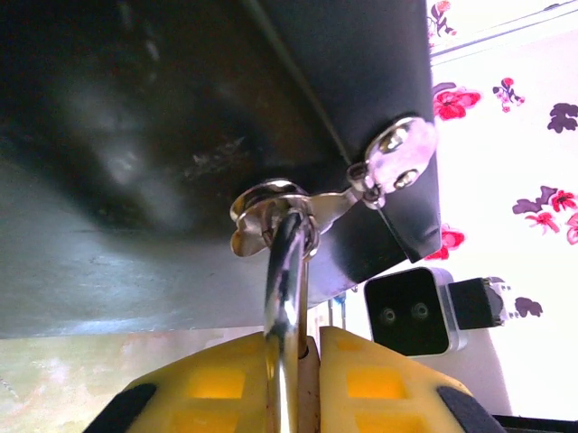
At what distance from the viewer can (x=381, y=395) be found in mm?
66

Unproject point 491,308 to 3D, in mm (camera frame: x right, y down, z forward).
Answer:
(93, 42, 161)

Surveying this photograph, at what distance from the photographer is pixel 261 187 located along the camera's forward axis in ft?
0.229

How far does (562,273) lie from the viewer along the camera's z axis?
561 mm

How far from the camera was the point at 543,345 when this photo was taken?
1.798 ft

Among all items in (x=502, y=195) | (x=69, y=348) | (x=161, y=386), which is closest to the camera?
(x=161, y=386)

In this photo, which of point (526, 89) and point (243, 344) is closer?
point (243, 344)

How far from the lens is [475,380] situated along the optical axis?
0.540 feet

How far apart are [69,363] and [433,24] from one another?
2.413 ft

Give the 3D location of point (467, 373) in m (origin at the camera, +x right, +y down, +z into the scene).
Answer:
(0.084, 0.075, 0.166)

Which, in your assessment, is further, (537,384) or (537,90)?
(537,90)

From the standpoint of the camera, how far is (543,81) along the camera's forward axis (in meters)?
0.633

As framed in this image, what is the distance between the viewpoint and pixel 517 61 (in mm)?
658

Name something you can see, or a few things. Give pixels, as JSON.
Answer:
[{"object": "box", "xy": [181, 135]}]

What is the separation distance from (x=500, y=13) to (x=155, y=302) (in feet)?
2.501

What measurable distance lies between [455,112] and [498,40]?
0.148m

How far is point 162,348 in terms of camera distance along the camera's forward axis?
17.9 cm
